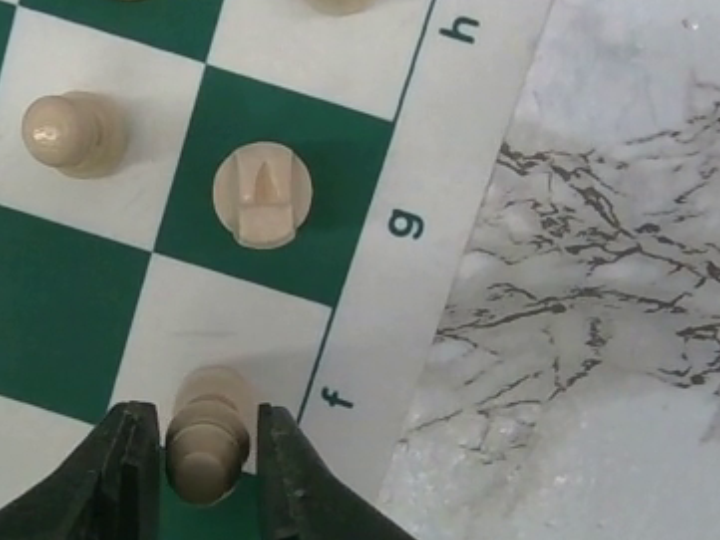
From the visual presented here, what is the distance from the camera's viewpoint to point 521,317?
0.575 feet

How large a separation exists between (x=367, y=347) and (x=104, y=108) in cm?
6.8

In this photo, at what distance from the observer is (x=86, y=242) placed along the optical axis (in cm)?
16.3

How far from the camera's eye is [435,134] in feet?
0.55

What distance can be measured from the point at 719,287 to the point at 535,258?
0.119ft

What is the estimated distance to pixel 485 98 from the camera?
16.9cm

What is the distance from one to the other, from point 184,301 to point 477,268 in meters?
0.06

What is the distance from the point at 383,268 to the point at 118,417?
0.205 feet

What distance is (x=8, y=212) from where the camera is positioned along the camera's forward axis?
0.526 ft

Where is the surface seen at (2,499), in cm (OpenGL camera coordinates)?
(-7.3, -4.7, -16.7)

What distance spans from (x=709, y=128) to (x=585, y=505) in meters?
0.08

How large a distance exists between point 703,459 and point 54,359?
0.13 metres

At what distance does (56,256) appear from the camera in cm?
16.2

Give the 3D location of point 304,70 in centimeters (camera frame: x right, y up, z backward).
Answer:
(-1.1, 3.7, -16.4)

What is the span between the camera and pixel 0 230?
0.16 meters

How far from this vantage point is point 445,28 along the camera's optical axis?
16.6cm

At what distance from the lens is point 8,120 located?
0.16 meters

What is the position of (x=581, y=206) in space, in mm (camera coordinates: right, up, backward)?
(41, 12, -174)
